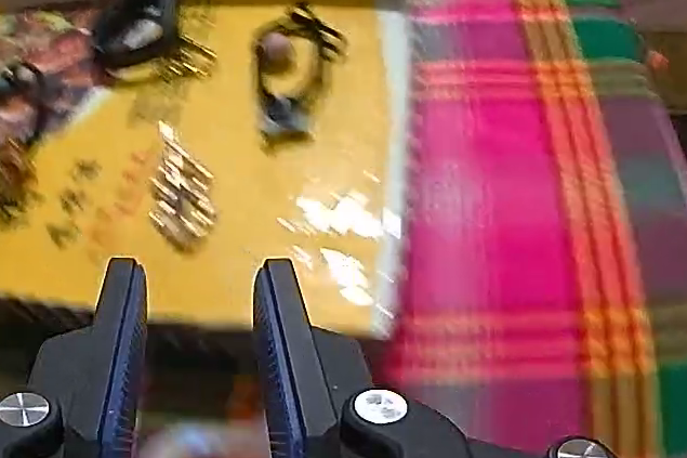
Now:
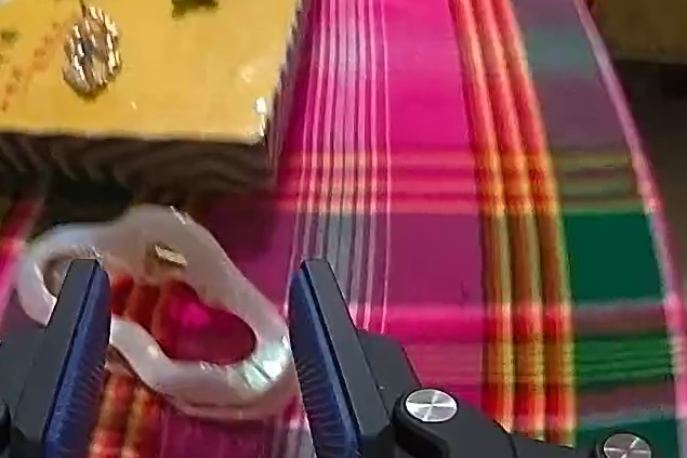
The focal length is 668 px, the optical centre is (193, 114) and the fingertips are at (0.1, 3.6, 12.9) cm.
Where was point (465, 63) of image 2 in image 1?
[564, 206]
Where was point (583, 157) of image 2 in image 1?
[677, 307]
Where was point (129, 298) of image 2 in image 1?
out of view
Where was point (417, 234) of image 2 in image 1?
[525, 400]
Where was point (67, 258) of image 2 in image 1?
out of view
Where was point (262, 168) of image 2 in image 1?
[376, 337]
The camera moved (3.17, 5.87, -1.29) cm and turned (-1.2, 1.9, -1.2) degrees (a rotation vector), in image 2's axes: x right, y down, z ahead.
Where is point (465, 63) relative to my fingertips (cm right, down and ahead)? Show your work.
In image 1: (564, 206)
Lens distortion: too large to triangulate
Estimated depth: about 27.0 cm
Right of the camera: about 11.7 cm
Down from the camera: about -2.2 cm
Offset = (right, down, depth) - fingertips = (11.7, -2.2, 27.0) - (0.1, 3.6, 12.9) = (11.6, -5.8, 14.1) cm
Between the fingers? no
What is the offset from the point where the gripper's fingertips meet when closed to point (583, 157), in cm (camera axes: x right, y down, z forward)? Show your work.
In image 1: (677, 307)
Lens distortion: too large to triangulate
Estimated depth: about 22.5 cm
Right of the camera: about 15.0 cm
Down from the camera: about 1.7 cm
Offset = (right, down, depth) - fingertips = (15.0, 1.7, 22.5) - (0.1, 3.6, 12.9) = (14.9, -1.9, 9.6) cm
Between the fingers? no
